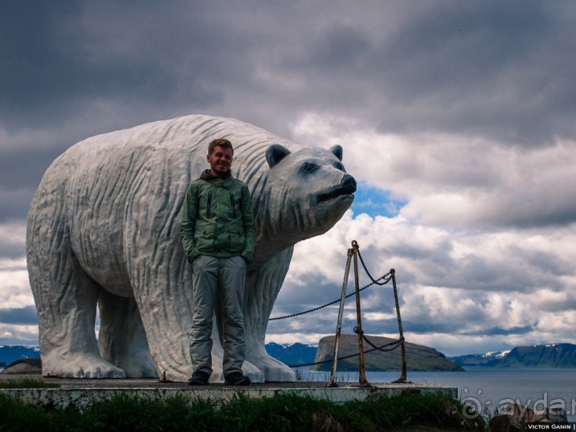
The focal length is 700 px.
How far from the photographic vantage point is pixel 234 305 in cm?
705

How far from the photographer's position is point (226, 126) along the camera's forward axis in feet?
29.3

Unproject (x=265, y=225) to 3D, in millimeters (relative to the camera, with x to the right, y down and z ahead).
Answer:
(-258, 106, 7971)

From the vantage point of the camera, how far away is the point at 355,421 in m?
6.04

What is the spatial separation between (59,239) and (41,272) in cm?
64

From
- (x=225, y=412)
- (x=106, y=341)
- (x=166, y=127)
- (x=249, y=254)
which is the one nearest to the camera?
(x=225, y=412)

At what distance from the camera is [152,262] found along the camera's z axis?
8175mm

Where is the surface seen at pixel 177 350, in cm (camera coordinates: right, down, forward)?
(-126, 153, 794)

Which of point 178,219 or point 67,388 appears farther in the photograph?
point 178,219

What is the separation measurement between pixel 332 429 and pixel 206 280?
201 centimetres

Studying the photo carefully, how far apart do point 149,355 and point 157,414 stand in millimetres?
5488

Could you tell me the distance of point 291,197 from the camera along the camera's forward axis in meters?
7.71

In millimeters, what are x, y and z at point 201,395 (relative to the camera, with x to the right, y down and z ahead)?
(-762, 1576, 6111)

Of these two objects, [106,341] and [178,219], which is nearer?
[178,219]

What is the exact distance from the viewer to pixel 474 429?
22.6 feet

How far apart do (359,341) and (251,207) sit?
6.03 feet

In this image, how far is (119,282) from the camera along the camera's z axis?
31.0ft

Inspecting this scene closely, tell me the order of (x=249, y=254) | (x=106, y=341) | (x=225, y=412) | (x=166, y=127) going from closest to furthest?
(x=225, y=412), (x=249, y=254), (x=166, y=127), (x=106, y=341)

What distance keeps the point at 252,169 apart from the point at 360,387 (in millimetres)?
2744

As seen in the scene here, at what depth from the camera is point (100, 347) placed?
1105cm

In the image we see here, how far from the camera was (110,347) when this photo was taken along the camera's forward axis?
429 inches

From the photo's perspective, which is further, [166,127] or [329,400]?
[166,127]

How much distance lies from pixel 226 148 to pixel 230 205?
0.60m
